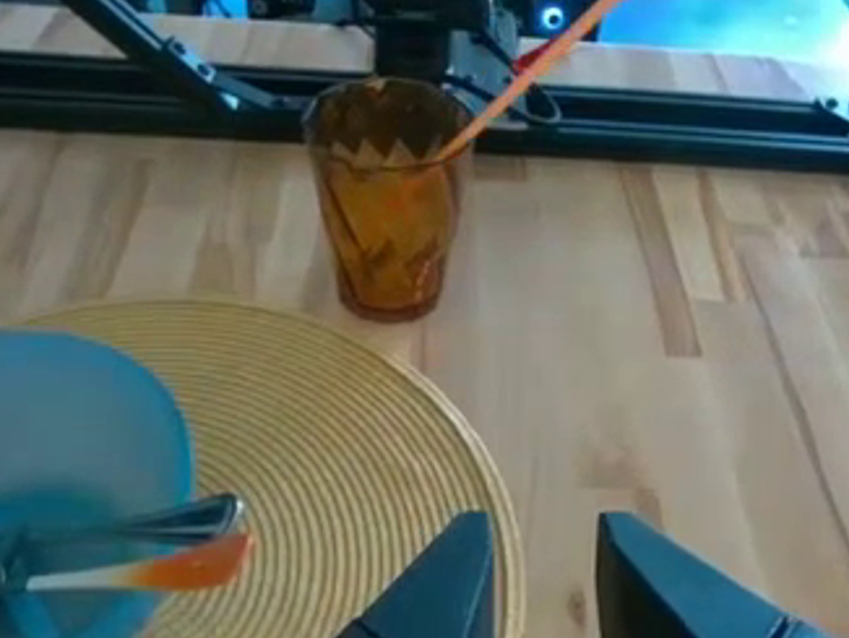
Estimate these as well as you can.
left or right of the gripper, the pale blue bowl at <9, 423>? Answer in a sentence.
It's left for the pale blue bowl.
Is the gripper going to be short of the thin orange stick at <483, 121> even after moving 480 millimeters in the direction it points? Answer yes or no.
no
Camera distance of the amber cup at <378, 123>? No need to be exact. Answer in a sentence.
I'd say 456 millimeters.
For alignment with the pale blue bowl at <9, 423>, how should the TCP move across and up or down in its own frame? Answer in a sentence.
You'd move 223 millimeters to the left and 81 millimeters down.
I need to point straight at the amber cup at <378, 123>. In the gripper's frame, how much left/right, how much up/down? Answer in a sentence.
In the tool frame, pointing the fingers straight at the amber cup at <378, 123> calls for a shift of 68 millimeters to the left and 42 millimeters up.
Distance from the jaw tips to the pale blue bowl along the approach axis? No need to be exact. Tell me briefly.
About 255 millimeters, forward only.
